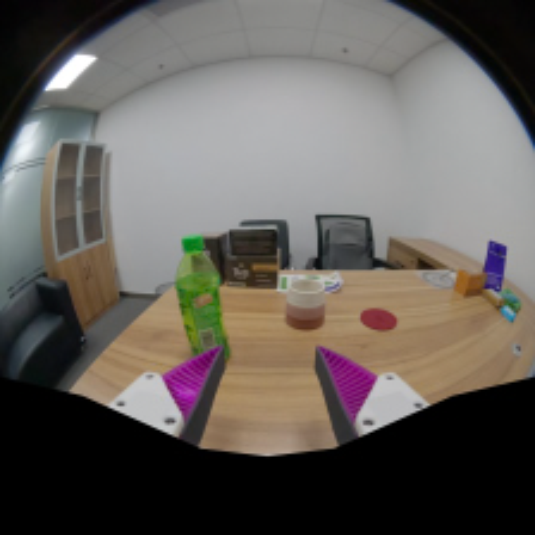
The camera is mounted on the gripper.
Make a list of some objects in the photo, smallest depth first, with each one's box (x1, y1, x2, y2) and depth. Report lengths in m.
green plastic bottle: [174, 234, 232, 361]; 0.258 m
white and brown cup: [287, 279, 325, 330]; 0.376 m
red round coaster: [361, 308, 396, 330]; 0.406 m
dark brown box: [201, 232, 227, 282]; 0.573 m
dark brown box: [225, 253, 279, 289]; 0.581 m
wooden cabinet: [387, 236, 447, 270]; 1.133 m
wooden sideboard: [387, 236, 482, 270]; 1.133 m
black mesh office chair: [306, 215, 394, 270]; 1.276 m
black mesh office chair: [239, 220, 291, 270]; 1.514 m

